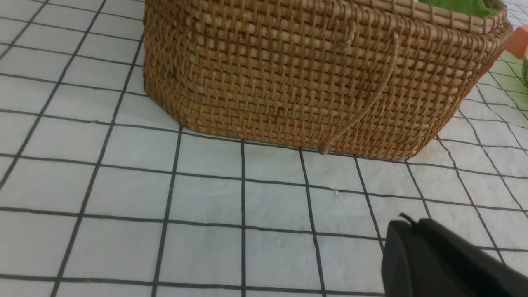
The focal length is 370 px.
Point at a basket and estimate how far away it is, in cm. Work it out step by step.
Pixel: (334, 75)
Opposite edges: (144, 79), (478, 79)
Apparent size = 478 − 144 = 334 px
Actual size ≈ 24.8 cm
Depth = focal length × actual size ÷ apparent size = 370 × 24.8 ÷ 334 = 27.5 cm
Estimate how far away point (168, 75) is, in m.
0.267
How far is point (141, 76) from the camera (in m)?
0.317
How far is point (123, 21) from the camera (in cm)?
37.0
